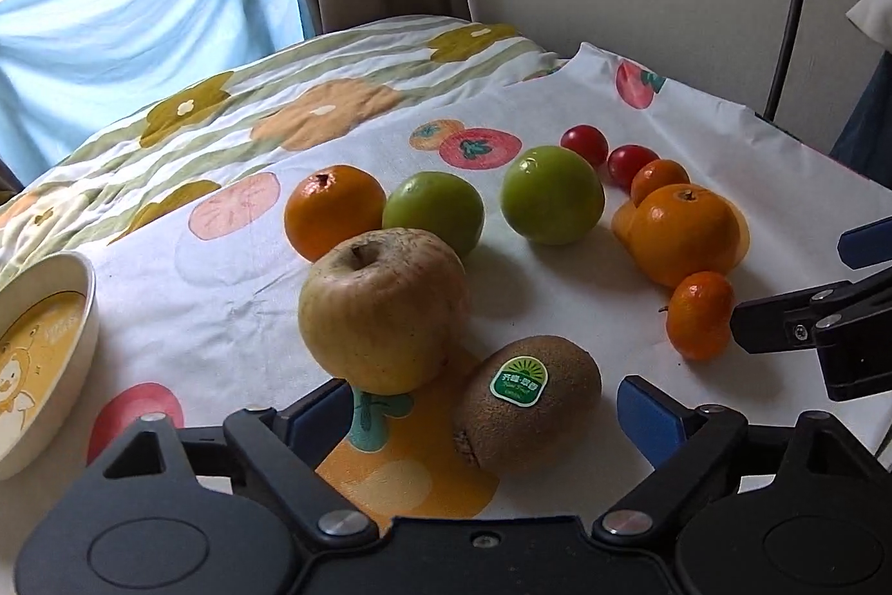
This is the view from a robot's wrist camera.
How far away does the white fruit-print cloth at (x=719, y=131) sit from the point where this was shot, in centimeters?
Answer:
27.3
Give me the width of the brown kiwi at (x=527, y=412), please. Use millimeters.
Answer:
45
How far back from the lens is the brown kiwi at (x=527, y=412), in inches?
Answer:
6.1
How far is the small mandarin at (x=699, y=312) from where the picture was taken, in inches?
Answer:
7.3
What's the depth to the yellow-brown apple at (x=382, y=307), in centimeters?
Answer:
16.6
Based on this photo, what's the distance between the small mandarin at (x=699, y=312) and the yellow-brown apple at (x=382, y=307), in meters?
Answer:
0.127
